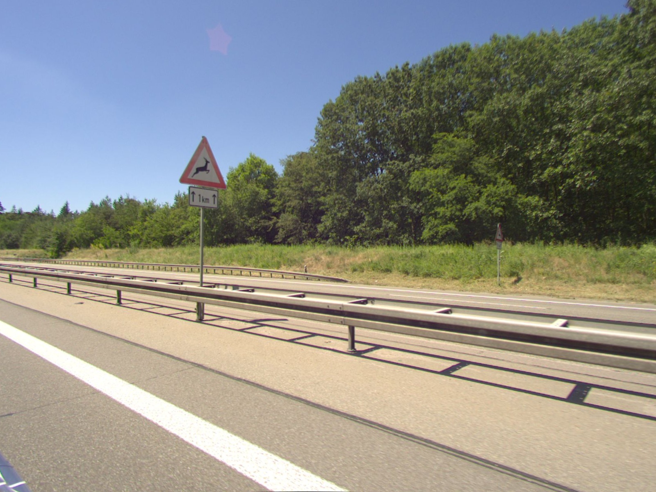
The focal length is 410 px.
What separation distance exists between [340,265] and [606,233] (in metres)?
21.3

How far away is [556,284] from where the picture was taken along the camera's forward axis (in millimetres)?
22085

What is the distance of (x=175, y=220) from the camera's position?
235ft

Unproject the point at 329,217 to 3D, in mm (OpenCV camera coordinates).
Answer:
(100, -3166, 47726)

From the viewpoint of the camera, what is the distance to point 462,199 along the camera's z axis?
34.2m

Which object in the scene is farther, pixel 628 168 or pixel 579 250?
pixel 628 168

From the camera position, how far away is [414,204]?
38.9m

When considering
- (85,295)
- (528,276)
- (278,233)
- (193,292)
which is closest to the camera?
(193,292)

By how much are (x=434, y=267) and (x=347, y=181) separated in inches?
850

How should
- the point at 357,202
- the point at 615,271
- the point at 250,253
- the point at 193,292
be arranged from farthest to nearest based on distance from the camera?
the point at 357,202
the point at 250,253
the point at 615,271
the point at 193,292

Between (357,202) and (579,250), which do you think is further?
(357,202)

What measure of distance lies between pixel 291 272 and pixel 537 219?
20.4 meters

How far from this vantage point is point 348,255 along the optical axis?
34.2m

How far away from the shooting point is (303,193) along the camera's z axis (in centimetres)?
5499

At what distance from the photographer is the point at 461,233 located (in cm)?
3352

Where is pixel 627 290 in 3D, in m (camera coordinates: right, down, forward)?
(14.03, 2.06, 19.95)

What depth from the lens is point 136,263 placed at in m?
54.5

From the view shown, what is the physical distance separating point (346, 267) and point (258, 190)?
31248 millimetres

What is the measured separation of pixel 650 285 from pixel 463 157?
59.6 ft

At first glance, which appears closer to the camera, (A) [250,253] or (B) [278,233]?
(A) [250,253]

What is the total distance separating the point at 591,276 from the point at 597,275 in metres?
0.32

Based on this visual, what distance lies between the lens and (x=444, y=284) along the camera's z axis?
25.1 m

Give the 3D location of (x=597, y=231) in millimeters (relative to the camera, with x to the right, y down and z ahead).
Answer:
(21315, -1123, 33473)
